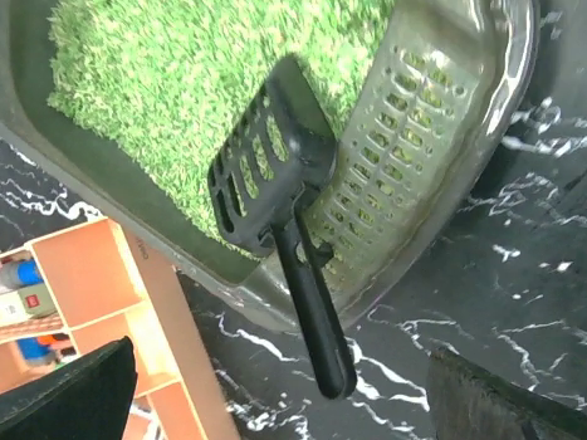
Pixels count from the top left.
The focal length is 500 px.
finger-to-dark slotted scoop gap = 15.8 cm
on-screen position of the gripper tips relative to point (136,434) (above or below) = Above
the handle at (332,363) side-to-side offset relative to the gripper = Right by 2.7 cm
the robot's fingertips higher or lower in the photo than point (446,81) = Lower
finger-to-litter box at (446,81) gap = 16.5 cm
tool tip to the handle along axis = 4.8 cm
